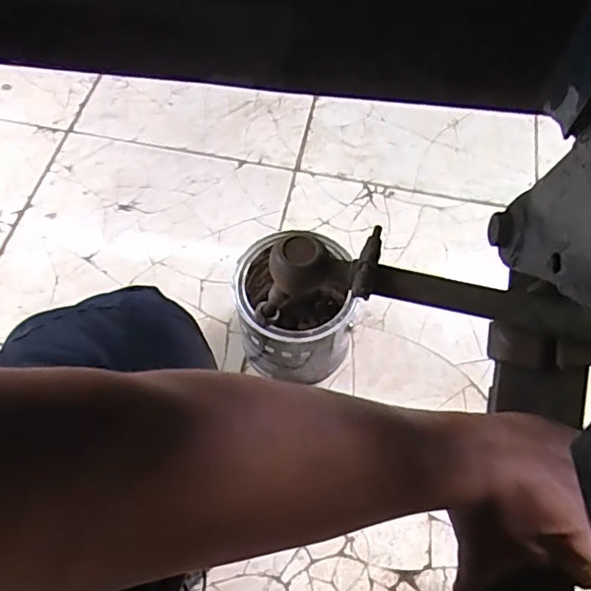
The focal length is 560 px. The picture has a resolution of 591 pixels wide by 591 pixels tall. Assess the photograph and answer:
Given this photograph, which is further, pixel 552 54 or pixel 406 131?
pixel 406 131

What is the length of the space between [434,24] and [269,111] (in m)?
0.76

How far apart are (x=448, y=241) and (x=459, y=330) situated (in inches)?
5.97

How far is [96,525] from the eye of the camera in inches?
6.91

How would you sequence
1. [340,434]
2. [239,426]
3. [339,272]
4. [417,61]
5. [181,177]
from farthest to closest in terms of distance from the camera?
[181,177] → [339,272] → [417,61] → [340,434] → [239,426]

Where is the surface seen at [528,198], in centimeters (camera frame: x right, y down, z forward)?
(14.3, -6.0, 34.4)

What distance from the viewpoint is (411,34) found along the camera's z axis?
290 millimetres

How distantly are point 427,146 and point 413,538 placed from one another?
0.66 meters

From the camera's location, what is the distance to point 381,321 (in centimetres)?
81.7

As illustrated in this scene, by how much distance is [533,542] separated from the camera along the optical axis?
1.145 ft

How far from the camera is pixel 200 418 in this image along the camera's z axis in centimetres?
19.3

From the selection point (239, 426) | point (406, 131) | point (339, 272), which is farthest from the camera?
point (406, 131)

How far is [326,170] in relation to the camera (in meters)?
0.93

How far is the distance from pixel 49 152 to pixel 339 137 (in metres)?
0.49

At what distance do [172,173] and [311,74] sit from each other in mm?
648

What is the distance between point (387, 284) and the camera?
1.240ft

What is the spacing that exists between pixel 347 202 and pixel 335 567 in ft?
1.75

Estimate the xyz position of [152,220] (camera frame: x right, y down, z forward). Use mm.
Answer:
(-224, -118, 883)

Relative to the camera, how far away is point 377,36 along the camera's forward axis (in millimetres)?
286

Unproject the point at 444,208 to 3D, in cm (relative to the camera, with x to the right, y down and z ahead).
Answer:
(23.5, -13.7, 89.1)

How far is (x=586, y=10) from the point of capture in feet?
0.92

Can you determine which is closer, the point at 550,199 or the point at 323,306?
the point at 550,199

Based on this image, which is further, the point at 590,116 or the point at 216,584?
the point at 216,584
